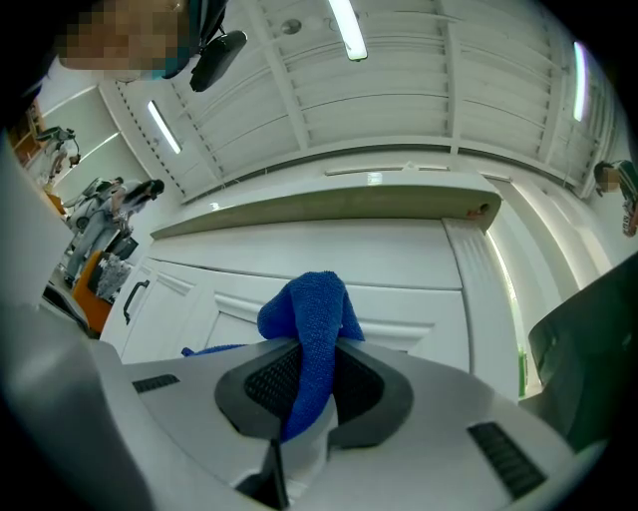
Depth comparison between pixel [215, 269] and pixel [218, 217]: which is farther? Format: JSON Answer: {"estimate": "pixel [218, 217]"}
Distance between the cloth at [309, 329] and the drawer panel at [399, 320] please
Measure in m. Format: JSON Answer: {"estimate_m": 0.069}
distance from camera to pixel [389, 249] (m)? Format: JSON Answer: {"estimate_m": 0.147}
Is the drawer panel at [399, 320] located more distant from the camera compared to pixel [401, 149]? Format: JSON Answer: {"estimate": false}
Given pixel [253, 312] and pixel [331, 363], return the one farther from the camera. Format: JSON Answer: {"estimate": "pixel [253, 312]"}
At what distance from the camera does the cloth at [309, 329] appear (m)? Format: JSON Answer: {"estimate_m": 0.089}
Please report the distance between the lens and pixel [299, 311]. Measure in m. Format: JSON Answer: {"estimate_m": 0.096}
